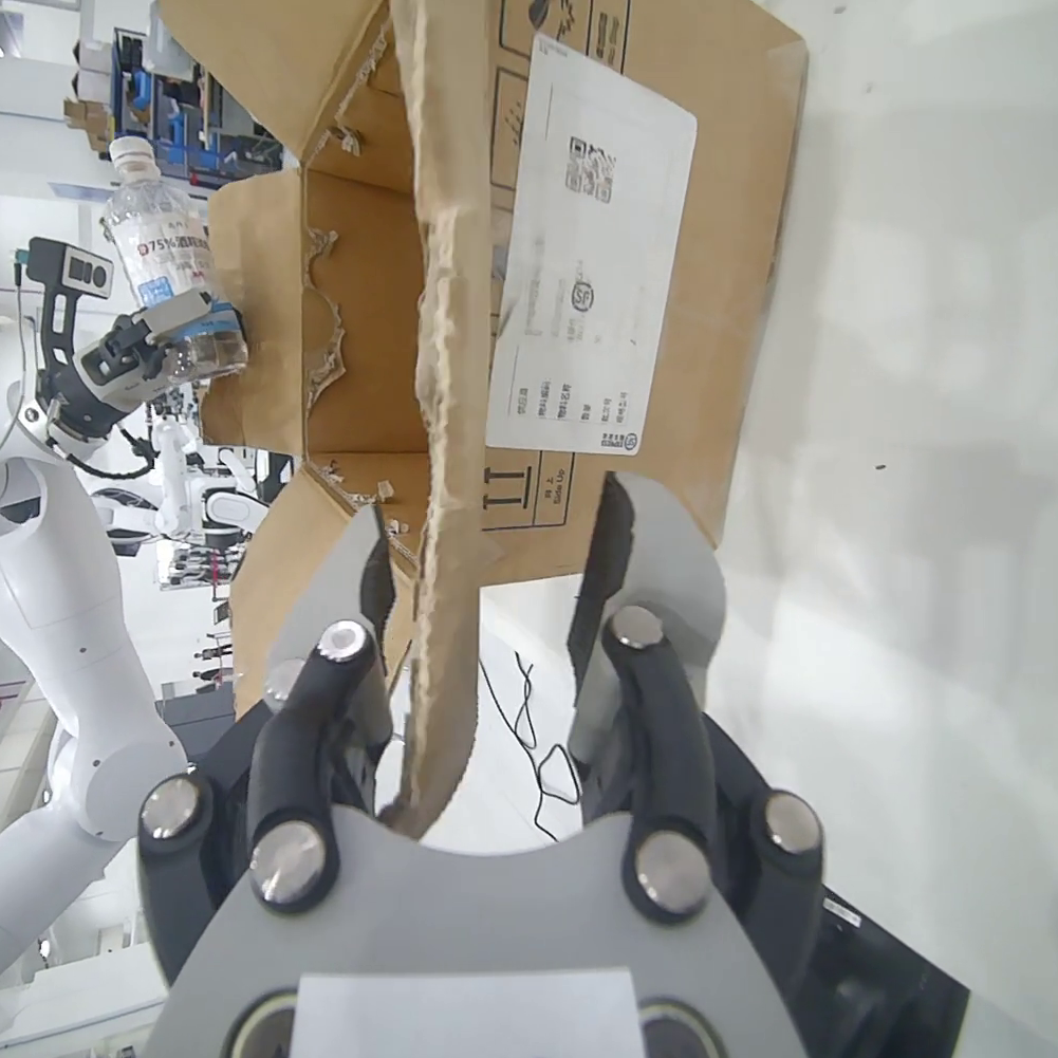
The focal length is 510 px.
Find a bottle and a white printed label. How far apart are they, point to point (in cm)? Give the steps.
Bottle: pixel (156, 234), depth ≈ 36.3 cm
White printed label: pixel (602, 175), depth ≈ 16.7 cm
Gap in the image plane ≈ 29.8 cm
Depth gap = 36.3 − 16.7 = 19.6 cm
Total distance = √(gap in the image plane² + depth gap²) = √(29.8² + 19.6²) = 35.7 cm
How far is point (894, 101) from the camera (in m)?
0.17
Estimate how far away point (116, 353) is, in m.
0.37
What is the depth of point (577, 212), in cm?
16.8
